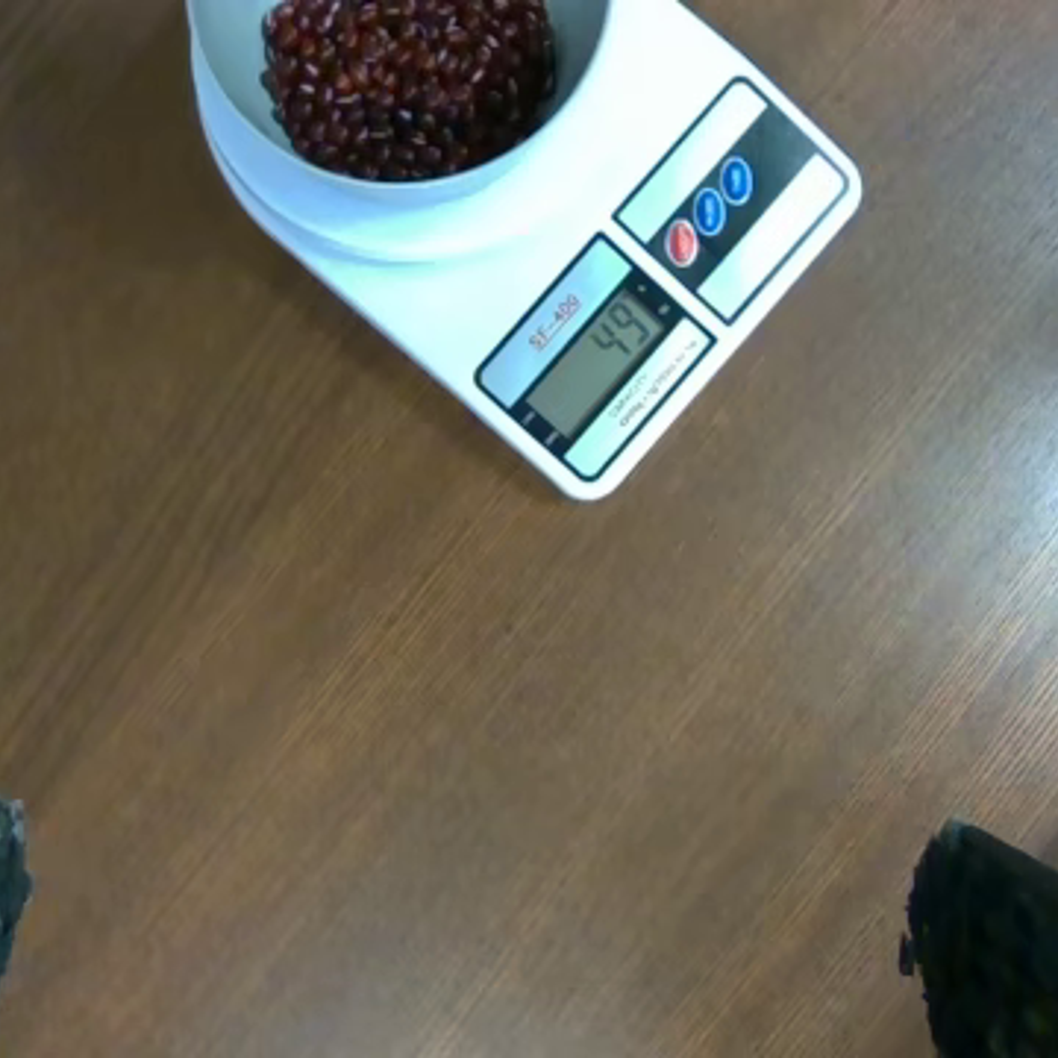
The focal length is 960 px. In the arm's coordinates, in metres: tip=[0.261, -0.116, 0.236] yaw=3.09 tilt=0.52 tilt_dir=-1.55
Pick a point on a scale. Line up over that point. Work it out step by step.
Scale: pixel (527, 295)
Where the gripper would land: (505, 668)
Error right in the image ≈ 0.006 m
Error up in the image ≈ 0.129 m
Image right, in the arm's axes = (cos(yaw), sin(yaw)) = (cos(3.09), sin(3.09)) = (-0.999, 0.052)
Image up, in the arm's axes = (-sin(yaw), cos(yaw)) = (-0.052, -0.999)
Move = error right × image right + error up × image up = 0.006 × (-0.999, 0.052) + 0.129 × (-0.052, -0.999) = (-0.013, -0.129) m
Target = tip + move = (0.261, -0.116) + (-0.013, -0.129) = (0.248, -0.245) m
Distance to move = √((-0.013)² + (-0.129)²) = 0.130 m
Lined up to begin with (within 0.02 m)? 0.130 ≥ 0.02, so no
